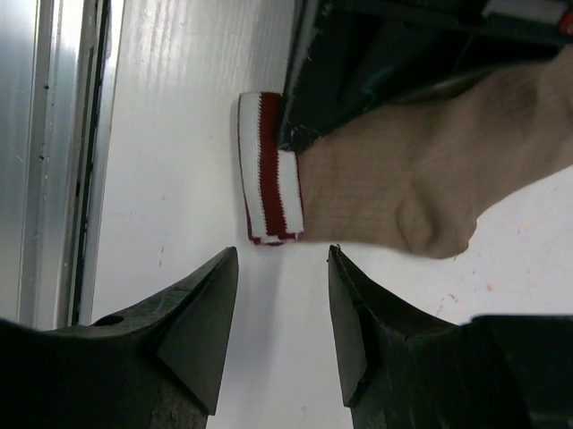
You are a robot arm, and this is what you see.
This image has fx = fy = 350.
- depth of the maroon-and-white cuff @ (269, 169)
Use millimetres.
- Close to 183 millimetres.
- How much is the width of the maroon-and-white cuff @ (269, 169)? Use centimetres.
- Approximately 3 centimetres.
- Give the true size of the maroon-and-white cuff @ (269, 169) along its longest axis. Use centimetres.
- I'd say 8 centimetres.
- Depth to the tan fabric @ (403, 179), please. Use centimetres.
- It's 21 centimetres away.
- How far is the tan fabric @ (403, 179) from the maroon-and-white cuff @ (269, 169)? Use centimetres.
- Straight line: 8 centimetres.
